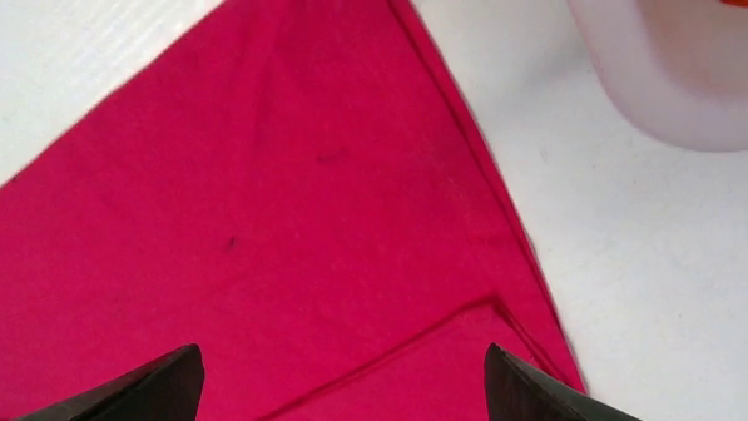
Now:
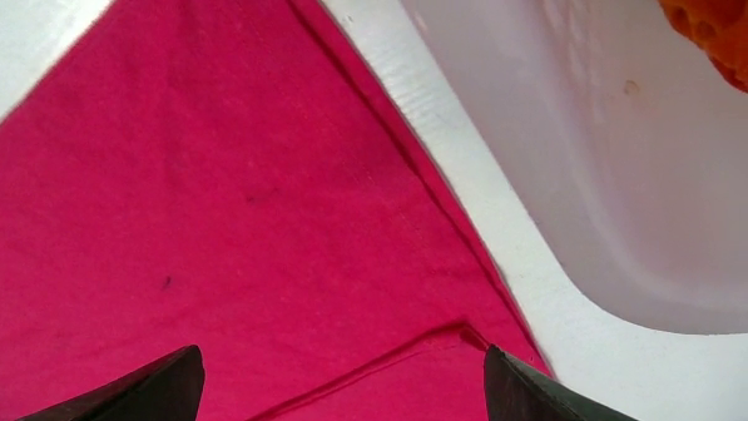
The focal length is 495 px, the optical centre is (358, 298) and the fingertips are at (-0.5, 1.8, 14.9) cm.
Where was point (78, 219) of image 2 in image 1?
[166, 174]
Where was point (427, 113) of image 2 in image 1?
[477, 85]
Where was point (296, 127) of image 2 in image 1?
[369, 92]
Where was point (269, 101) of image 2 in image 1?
[352, 68]
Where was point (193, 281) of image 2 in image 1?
[254, 243]
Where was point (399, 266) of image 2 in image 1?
[441, 232]
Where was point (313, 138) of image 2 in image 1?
[382, 103]
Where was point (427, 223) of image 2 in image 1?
[471, 187]
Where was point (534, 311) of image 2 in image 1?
[560, 289]
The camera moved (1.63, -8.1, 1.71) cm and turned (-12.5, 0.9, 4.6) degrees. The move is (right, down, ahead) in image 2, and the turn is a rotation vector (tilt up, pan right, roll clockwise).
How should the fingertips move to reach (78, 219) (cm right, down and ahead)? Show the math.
In image 1: (166, 174)
Lens distortion: small
Corrected for the turn = (166, 174) rotated by (12.5, -0.9, -4.6) degrees = (126, 68)
Parallax in y = 68 − 219 = -151 px
Pixels from centre = 68 − 298 = -230 px
Depth = (focal length × move down − pixels from centre × move ahead) ÷ parallax = (495 × (-8.1) − (-230) × 1.71) ÷ (-151) = (-4009.5 − (-393.3)) ÷ (-151) = -3616.2 ÷ (-151) = 23.9 cm
Right of the camera = (x − centre x) × depth ÷ focal length = (78 − 358) × 23.9 ÷ 495 = -13.5 cm
Down from the camera = (y − centre y) × depth ÷ focal length = (219 − 298) × 23.9 ÷ 495 = -3.8 cm
Offset = (right, down, depth) − fingertips = (-13.5, -3.8, 23.9) − (-0.5, 1.8, 14.9) = (-13.0, -5.6, 9.0) cm
Would the fingertips close on that exact spot? no
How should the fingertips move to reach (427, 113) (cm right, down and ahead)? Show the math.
In image 1: (477, 85)
Lens distortion: small
Corrected for the turn = (477, 85) rotated by (12.5, -0.9, -4.6) degrees = (460, -68)
Parallax in y = -68 − 113 = -181 px
Pixels from centre = -68 − 298 = -366 px
Depth = (focal length × move down − pixels from centre × move ahead) ÷ parallax = (495 × (-8.1) − (-366) × 1.71) ÷ (-181) = (-4009.5 − (-625.86)) ÷ (-181) = -3383.64 ÷ (-181) = 18.7 cm
Right of the camera = (x − centre x) × depth ÷ focal length = (427 − 358) × 18.7 ÷ 495 = 2.6 cm
Down from the camera = (y − centre y) × depth ÷ focal length = (113 − 298) × 18.7 ÷ 495 = -7.0 cm
Offset = (right, down, depth) − fingertips = (2.6, -7.0, 18.7) − (-0.5, 1.8, 14.9) = (3.1, -8.8, 3.8) cm
Would the fingertips close on that exact spot? no
